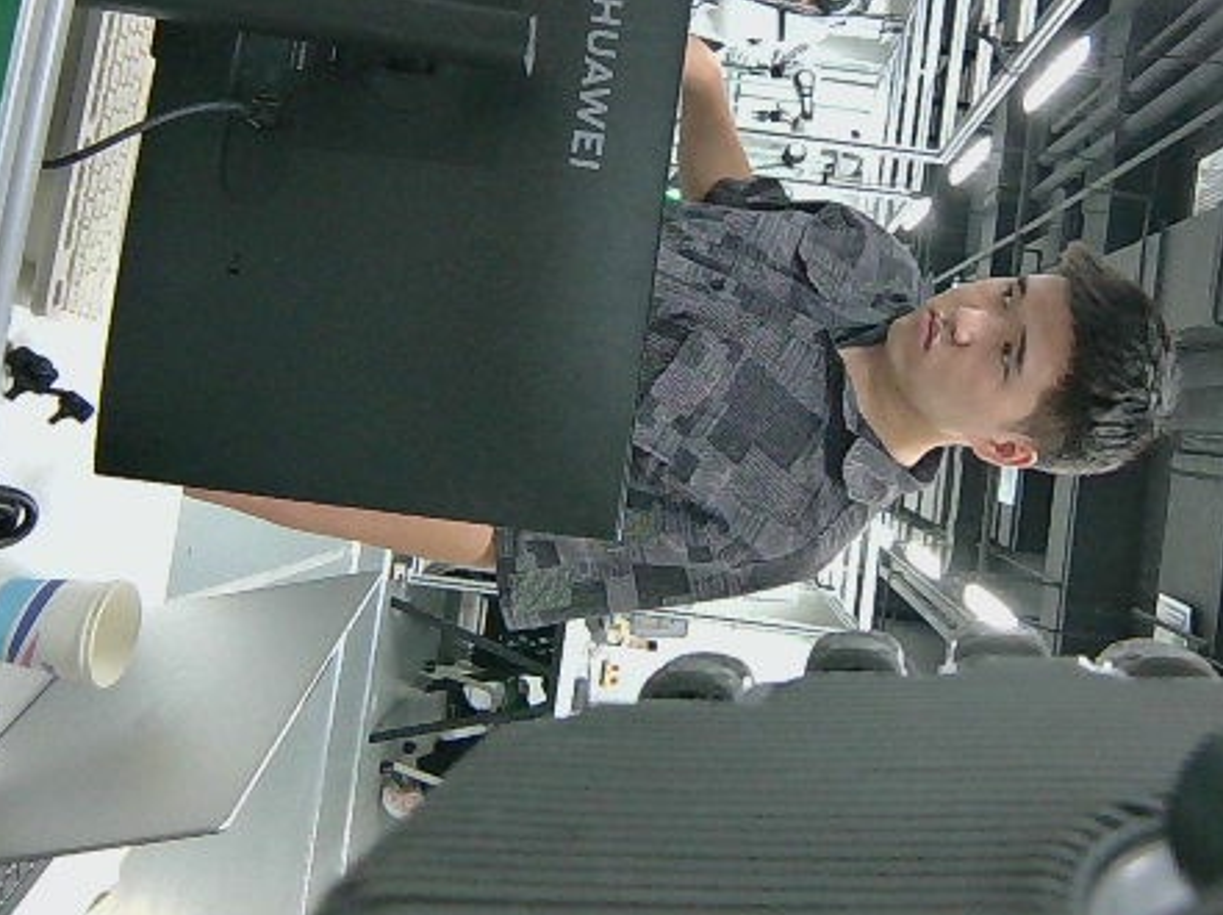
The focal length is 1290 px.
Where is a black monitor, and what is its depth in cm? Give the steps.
Pixel: (386, 275)
Edges: (155, 53), (673, 119)
Apparent size = sqrt((673 - 155)^2 + (119 - 53)^2) = 522 px
True size: about 32.4 cm
Depth = focal length * true size / apparent size = 1290 * 32.4 / 522 = 80.1 cm
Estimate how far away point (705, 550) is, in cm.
111.6
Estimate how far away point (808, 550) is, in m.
1.152
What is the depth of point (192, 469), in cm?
78.5
